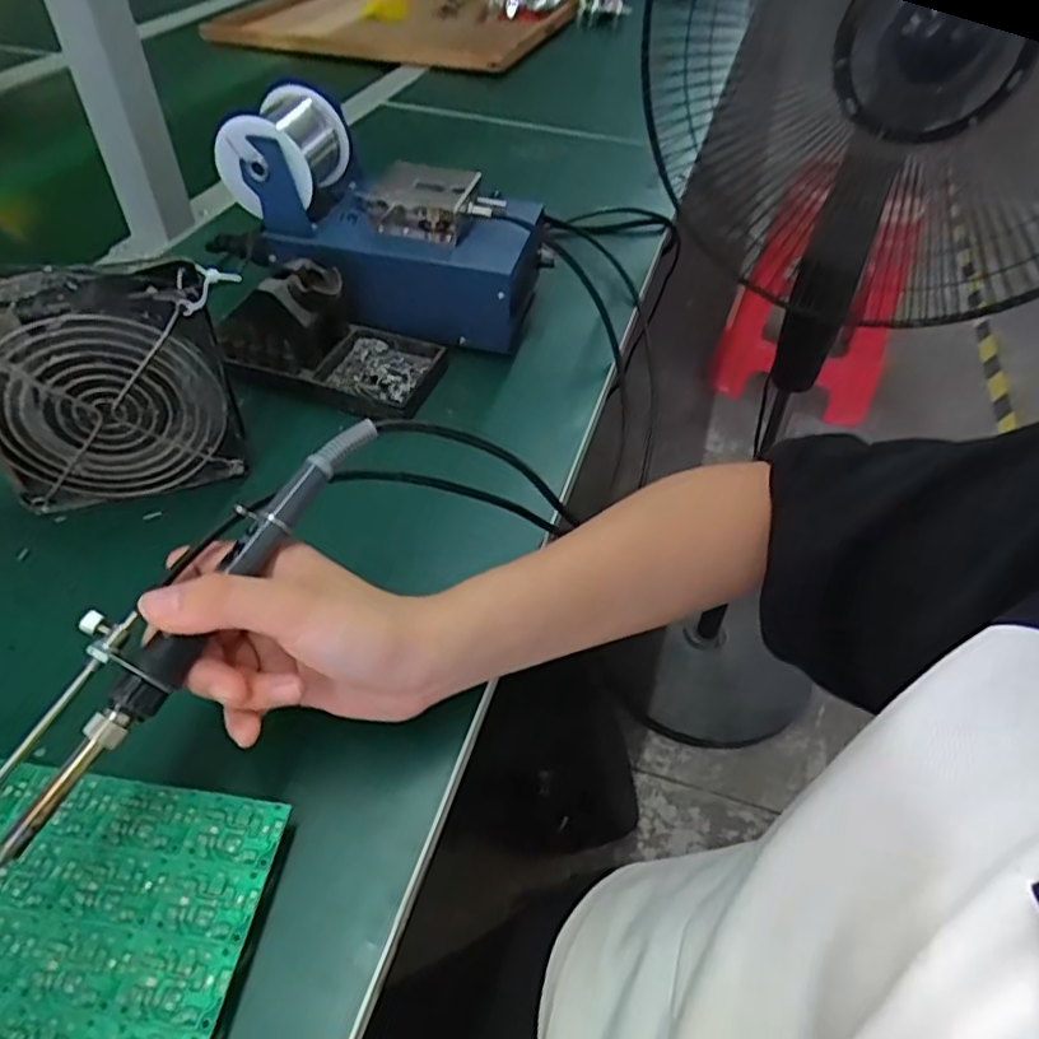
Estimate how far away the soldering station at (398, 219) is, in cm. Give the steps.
Opposite edges: (213, 142), (530, 303)
True size ≈ 25.4 cm
Apparent size = √((530 − 213)² + (303 − 142)²) = 356 px
Focal length ≈ 720 px
Distance from the camera = focal length × true size ÷ apparent size = 720 × 25.4 ÷ 356 = 51.4 cm
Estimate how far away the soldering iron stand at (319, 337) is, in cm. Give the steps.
Opposite edges: (234, 308), (437, 381)
True size ≈ 14.5 cm
Apparent size = √((437 − 234)² + (381 − 308)²) = 216 px
Distance from the camera = focal length × true size ÷ apparent size = 720 × 14.5 ÷ 216 = 48.3 cm
